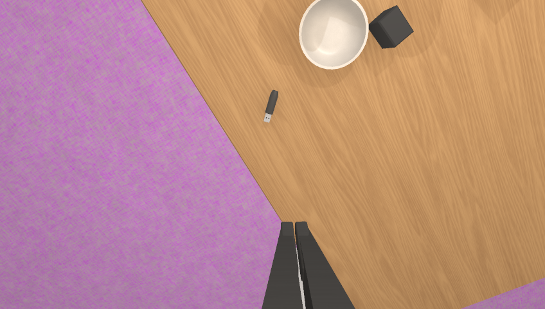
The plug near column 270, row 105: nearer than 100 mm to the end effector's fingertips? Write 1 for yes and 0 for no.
0
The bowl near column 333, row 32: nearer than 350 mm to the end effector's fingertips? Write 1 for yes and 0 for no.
1
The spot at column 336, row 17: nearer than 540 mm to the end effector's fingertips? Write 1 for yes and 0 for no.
1
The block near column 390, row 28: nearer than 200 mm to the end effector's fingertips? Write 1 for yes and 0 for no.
0
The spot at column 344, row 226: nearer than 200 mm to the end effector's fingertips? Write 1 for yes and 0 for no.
0
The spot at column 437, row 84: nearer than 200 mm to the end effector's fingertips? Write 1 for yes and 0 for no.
0
